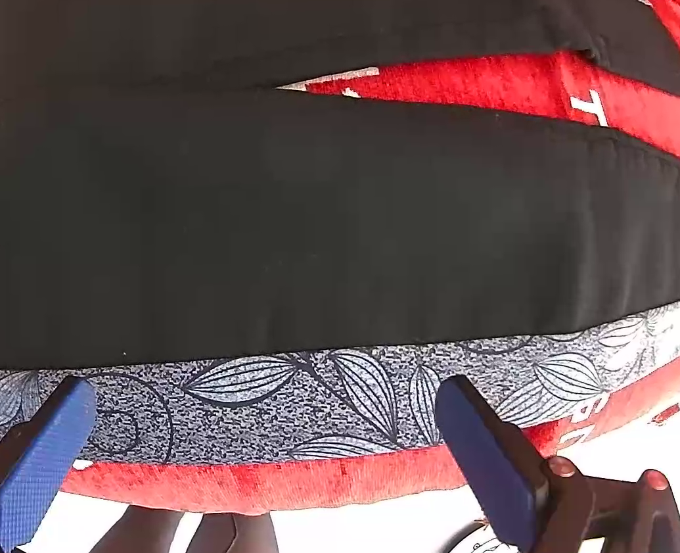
**Question:** How far back from the lens is the grey leaf-print cloth near (273, 406), in m? It may not be in the frame, in which case answer "n/a".
**Answer:** 0.180 metres

**Question:** From this vantage point, how far off is pixel (353, 294), in m?
**Answer:** 0.170 metres

**Question:** Estimate the distance from the camera to pixel (544, 320). (in m)
**Answer:** 0.186 metres

